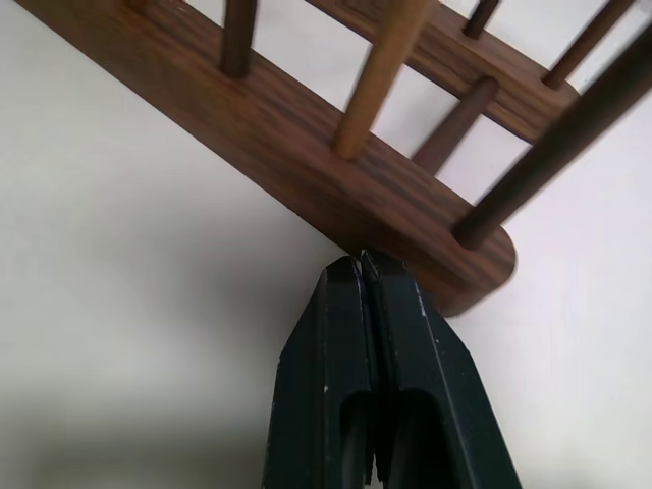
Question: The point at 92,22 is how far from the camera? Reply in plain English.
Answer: The point at 92,22 sits about 11.3 centimetres away.

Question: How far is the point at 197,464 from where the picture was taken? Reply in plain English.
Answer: 8.4 centimetres.

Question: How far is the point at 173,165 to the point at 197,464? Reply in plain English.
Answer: Close to 8.1 centimetres.

